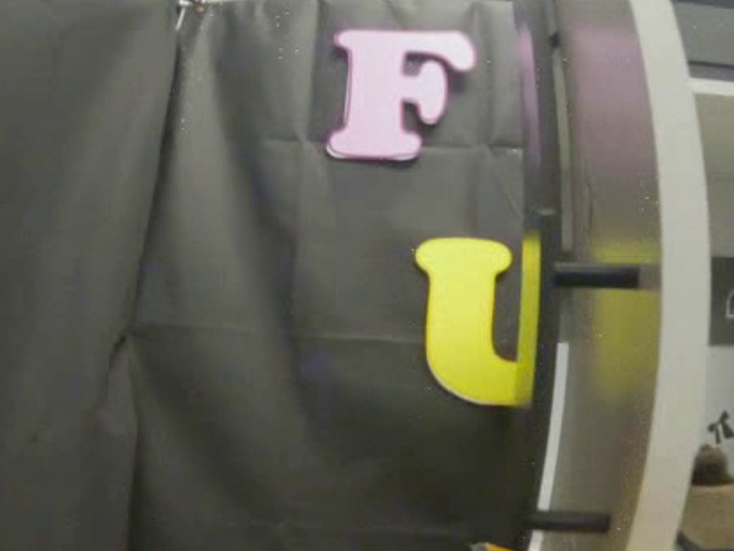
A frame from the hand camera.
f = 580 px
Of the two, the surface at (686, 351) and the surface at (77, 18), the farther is the surface at (77, 18).
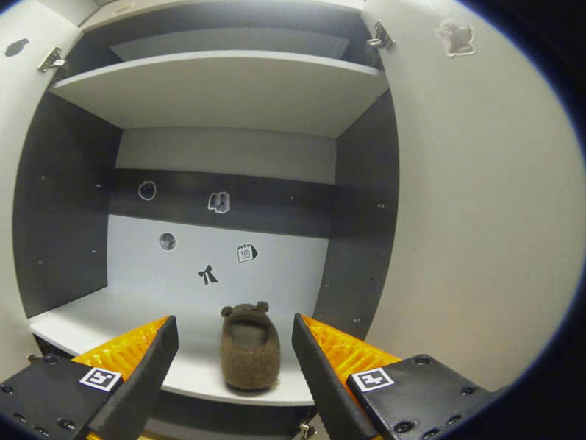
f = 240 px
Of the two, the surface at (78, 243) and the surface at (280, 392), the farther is the surface at (78, 243).
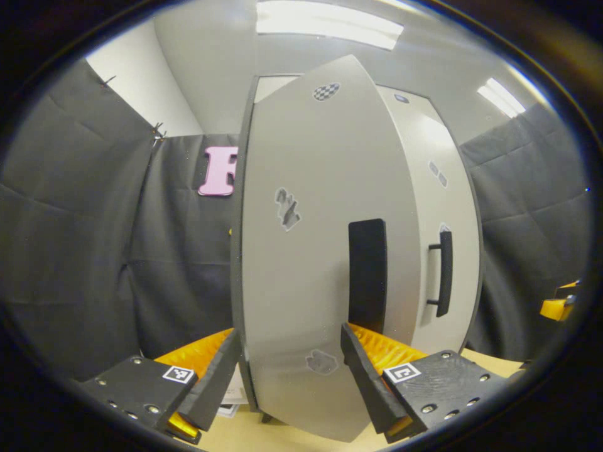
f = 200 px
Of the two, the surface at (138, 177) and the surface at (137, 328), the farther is the surface at (138, 177).
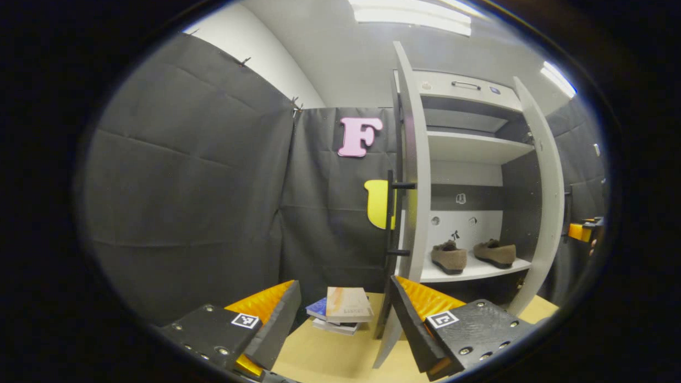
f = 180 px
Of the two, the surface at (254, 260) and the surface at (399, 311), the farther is the surface at (254, 260).
